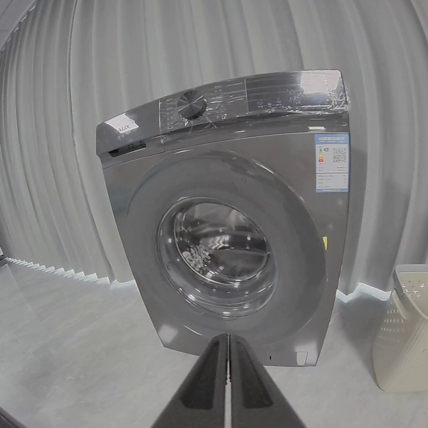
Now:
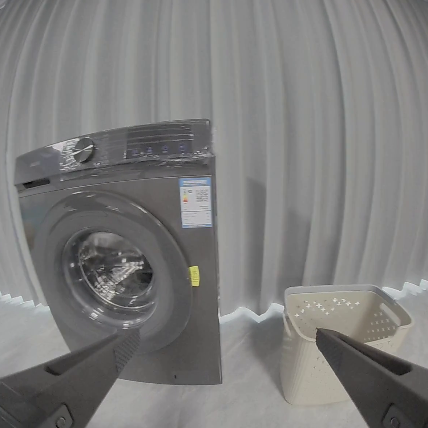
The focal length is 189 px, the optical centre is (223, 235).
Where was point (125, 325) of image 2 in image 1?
[230, 306]
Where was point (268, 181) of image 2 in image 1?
[368, 148]
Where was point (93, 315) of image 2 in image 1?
[192, 295]
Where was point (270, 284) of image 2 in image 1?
[360, 262]
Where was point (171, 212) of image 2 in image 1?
[304, 173]
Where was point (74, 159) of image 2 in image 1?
[179, 115]
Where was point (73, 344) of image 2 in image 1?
[161, 323]
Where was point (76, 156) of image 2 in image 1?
[181, 112]
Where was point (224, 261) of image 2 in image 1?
hidden
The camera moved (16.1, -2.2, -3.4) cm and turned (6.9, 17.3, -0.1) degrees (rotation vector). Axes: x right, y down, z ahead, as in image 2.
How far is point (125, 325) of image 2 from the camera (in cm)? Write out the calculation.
Same point in image 1: (230, 306)
Lens distortion: too large to triangulate
Depth ≈ 50.0 cm
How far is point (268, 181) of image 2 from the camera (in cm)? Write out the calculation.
Same point in image 1: (368, 148)
Lens distortion: too large to triangulate
Depth ≈ 78.6 cm
